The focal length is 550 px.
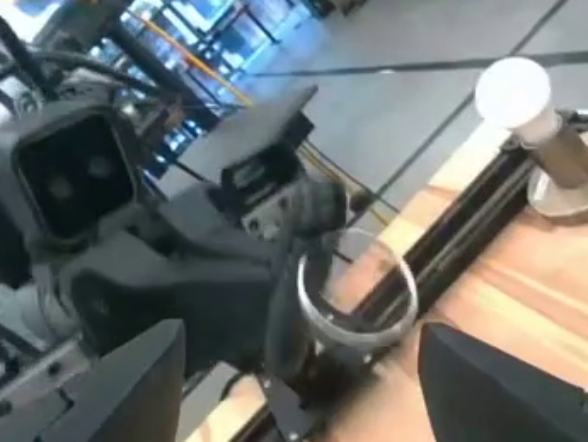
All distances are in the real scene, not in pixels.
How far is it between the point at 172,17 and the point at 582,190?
15.204ft

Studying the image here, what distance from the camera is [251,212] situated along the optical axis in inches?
10.14

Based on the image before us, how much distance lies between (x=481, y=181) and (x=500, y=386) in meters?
0.58

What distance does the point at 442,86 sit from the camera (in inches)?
123.00

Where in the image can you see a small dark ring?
[362, 299]

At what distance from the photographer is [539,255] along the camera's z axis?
1.686 feet

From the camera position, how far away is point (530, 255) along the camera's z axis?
523 mm

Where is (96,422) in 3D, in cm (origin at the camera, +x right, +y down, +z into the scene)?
(-2.3, 2.4, 6.3)

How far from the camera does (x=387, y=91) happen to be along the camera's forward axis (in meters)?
3.69

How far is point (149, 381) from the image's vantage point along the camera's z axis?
0.258 ft

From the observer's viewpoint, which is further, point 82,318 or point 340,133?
point 340,133

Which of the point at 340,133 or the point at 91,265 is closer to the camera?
the point at 91,265

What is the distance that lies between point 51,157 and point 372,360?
16.83 inches

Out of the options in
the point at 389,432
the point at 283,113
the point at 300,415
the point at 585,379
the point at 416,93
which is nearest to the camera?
the point at 585,379

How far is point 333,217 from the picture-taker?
25.7 cm

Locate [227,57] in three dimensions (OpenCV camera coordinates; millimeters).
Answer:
(-591, -1432, 4902)

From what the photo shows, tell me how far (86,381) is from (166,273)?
102 millimetres

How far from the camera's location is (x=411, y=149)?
9.367ft
